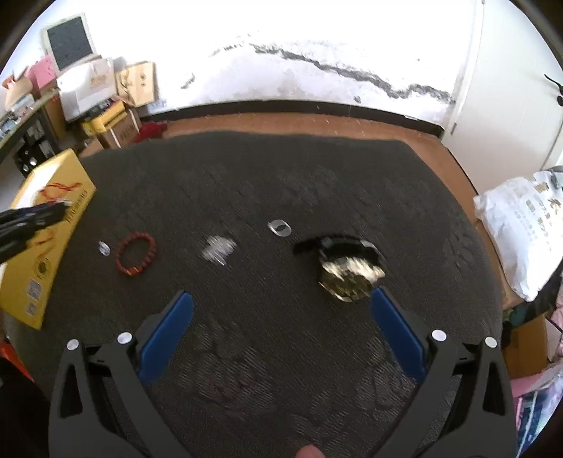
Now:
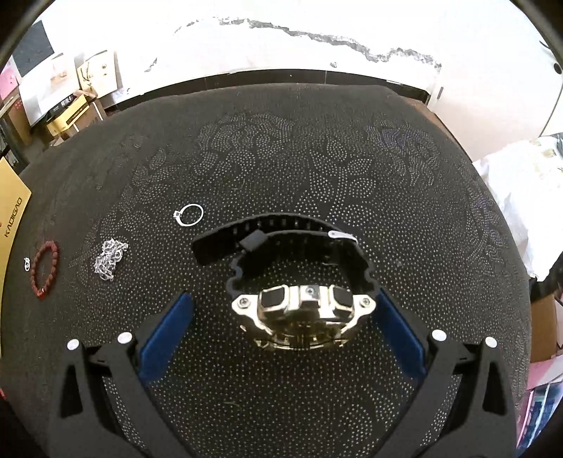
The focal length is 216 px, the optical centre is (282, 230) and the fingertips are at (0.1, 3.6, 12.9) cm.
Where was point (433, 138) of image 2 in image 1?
[432, 188]
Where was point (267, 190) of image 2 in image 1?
[327, 218]
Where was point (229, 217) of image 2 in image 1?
[308, 232]
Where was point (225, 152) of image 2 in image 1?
[296, 190]
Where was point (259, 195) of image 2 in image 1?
[323, 221]
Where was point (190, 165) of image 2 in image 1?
[274, 196]
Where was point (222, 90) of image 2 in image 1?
[278, 133]
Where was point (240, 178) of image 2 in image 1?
[310, 210]
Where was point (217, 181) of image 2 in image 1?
[296, 210]
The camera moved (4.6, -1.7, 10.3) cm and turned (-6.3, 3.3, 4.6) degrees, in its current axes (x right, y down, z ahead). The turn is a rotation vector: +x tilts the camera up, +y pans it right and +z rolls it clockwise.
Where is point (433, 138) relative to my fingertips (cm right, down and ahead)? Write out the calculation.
Same point in image 1: (432, 188)
Lens distortion: noticeable, but triangulation still works here
With the camera's turn undone = (432, 188) rotated by (6.3, -3.3, -4.6) degrees = (414, 153)
Parallax in x = 414 - 433 = -19 px
Pixels from centre = 414 - 282 = 132 px
Depth = (focal length × move right - pixels from centre × move ahead) / parallax = (216 × 4.6 - 132 × 10.3) / (-19) = (993.6 - 1359.6) / (-19) = -366 / (-19) = 19.3 cm
Right of the camera ≈ 18.0 cm
Down from the camera ≈ -10.9 cm
From the fingertips = (right, down, depth) - fingertips = (18.0, -10.9, 19.3) - (0.1, 3.6, 12.9) = (17.9, -14.5, 6.4) cm
Between the fingers? no
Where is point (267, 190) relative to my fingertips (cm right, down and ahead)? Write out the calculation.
Same point in image 1: (327, 218)
Lens distortion: small
With the camera's turn undone = (327, 218) rotated by (6.3, -3.3, -4.6) degrees = (313, 191)
Parallax in x = 313 - 267 = 46 px
Pixels from centre = 313 - 282 = 31 px
Depth = (focal length × move right - pixels from centre × move ahead) / parallax = (216 × 4.6 - 31 × 10.3) / 46 = (993.6 - 319.3) / 46 = 674.3 / 46 = 14.7 cm
Right of the camera = (x - centre x) × depth / focal length = (267 - 282) × 14.7 / 216 = -1.0 cm
Down from the camera = (y - centre y) × depth / focal length = (190 - 230) × 14.7 / 216 = -2.7 cm
From the fingertips = (right, down, depth) - fingertips = (-1.0, -2.7, 14.7) - (0.1, 3.6, 12.9) = (-1.1, -6.3, 1.8) cm
Between the fingers? no
